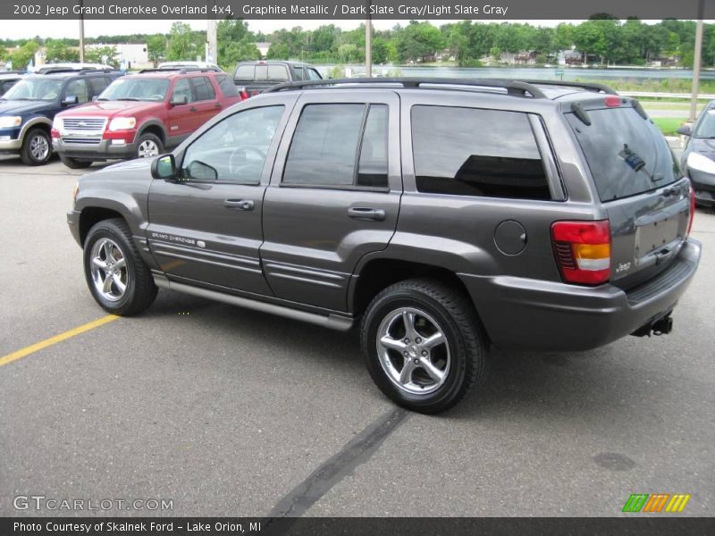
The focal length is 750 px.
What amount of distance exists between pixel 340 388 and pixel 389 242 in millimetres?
1023

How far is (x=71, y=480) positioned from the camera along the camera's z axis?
3.52m

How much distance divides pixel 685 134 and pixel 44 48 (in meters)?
75.8

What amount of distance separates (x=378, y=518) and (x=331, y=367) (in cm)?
177

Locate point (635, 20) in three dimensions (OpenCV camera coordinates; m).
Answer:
(4.87, -4.33, 13.07)

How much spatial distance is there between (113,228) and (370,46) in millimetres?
15428

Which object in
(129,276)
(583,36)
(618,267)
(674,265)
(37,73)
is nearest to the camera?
(618,267)

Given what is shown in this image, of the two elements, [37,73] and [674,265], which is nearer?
[674,265]

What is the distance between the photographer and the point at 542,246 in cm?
370

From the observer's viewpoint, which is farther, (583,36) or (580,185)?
(583,36)

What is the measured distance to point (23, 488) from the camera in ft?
11.3

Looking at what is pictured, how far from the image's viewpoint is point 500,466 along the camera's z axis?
3.64 metres

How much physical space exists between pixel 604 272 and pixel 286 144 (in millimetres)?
2153

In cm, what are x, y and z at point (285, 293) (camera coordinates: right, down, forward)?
(-46, 16, 478)

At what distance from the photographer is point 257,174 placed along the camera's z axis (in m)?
4.88

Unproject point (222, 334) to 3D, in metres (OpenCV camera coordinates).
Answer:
(-1.00, 0.49, 5.53)

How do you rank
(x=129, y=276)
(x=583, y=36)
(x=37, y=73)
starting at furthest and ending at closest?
(x=37, y=73), (x=583, y=36), (x=129, y=276)

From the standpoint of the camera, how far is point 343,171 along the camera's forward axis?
4461 millimetres

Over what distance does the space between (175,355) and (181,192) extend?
3.71ft

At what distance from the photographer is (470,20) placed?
40.6ft

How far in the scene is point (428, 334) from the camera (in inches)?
168

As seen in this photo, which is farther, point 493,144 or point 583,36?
point 583,36

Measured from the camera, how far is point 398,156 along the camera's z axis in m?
4.22
